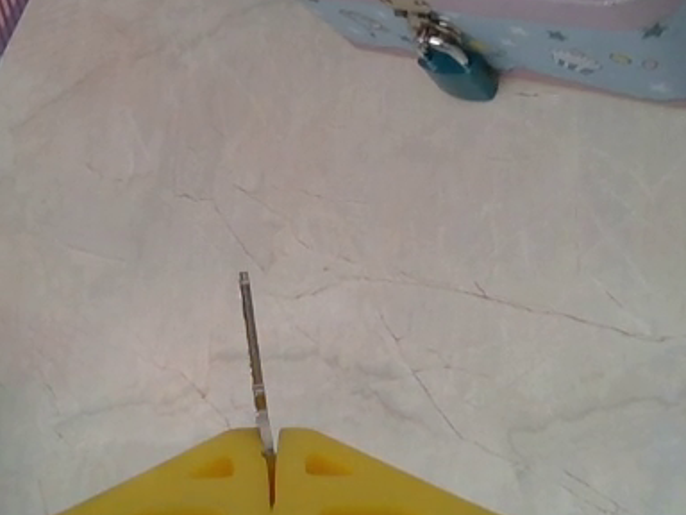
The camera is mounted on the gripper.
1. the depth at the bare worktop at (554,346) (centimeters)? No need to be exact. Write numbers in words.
Twenty-five centimetres
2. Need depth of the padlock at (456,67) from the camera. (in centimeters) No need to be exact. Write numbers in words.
Twenty-seven centimetres
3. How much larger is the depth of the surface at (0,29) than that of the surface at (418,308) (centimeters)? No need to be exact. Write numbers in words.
Thirty-seven centimetres
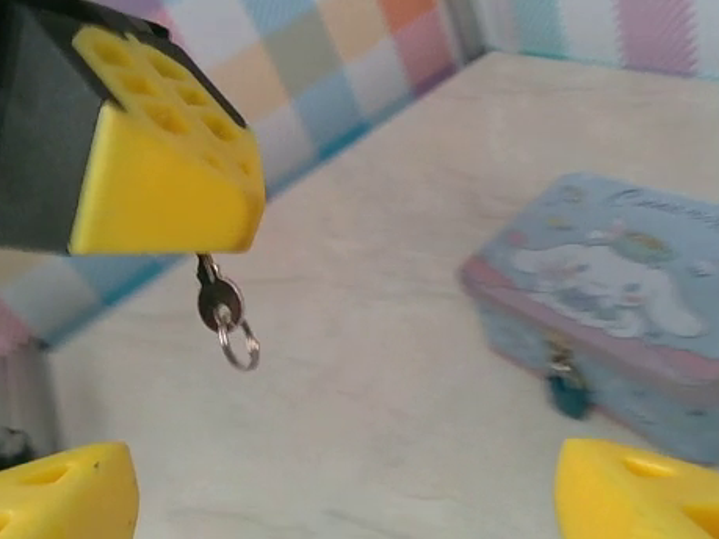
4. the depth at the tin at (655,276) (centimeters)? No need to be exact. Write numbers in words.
Thirty-six centimetres
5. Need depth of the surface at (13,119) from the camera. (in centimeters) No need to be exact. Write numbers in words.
Fourteen centimetres
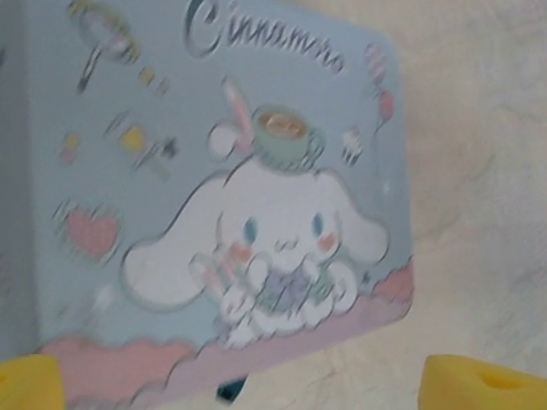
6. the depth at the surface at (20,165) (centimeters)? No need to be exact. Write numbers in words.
Thirteen centimetres
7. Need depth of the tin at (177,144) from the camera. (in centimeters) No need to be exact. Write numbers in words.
Fifteen centimetres
